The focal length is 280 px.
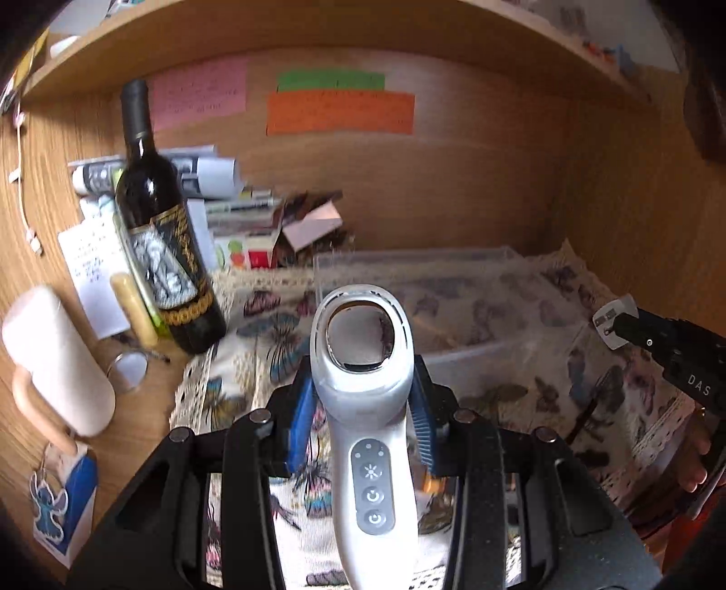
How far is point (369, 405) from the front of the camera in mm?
93

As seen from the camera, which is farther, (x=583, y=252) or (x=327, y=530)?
(x=583, y=252)

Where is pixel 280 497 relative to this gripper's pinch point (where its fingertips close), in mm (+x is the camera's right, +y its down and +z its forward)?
(-60, 113, 26)

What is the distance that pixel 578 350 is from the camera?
0.278m

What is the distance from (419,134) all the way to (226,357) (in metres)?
0.389

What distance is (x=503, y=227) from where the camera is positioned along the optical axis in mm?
474

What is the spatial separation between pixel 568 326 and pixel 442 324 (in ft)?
0.646

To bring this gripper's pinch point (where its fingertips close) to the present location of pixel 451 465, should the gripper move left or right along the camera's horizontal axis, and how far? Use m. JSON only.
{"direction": "right", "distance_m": 0.025}

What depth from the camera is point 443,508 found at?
0.504 feet

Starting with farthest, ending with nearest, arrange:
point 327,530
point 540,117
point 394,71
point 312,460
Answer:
point 540,117 → point 394,71 → point 312,460 → point 327,530

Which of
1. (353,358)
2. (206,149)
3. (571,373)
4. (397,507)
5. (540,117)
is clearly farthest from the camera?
(540,117)

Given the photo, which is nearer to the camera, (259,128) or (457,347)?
(457,347)

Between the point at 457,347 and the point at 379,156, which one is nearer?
the point at 457,347

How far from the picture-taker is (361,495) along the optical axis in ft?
0.257

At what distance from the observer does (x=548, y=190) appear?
43.6 centimetres

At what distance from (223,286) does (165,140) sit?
0.804 ft

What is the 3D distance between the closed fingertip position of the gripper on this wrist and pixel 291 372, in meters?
0.146

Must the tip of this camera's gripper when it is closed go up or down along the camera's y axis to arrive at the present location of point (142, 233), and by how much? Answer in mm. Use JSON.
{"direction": "up", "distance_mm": 86}

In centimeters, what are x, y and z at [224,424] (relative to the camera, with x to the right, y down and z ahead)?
(-12.1, 11.3, 20.0)

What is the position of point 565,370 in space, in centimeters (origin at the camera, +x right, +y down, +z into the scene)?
(23.6, 9.0, 25.5)

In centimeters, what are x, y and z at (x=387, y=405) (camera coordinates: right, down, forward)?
(0.9, 4.0, 9.4)

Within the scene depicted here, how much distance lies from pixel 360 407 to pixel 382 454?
0.020m

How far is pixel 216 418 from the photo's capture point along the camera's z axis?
0.669 ft

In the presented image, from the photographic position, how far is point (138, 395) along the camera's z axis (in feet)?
0.707

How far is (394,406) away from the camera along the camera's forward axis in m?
0.097

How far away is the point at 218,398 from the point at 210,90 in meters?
0.381

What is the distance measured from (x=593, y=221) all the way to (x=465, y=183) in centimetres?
24.6
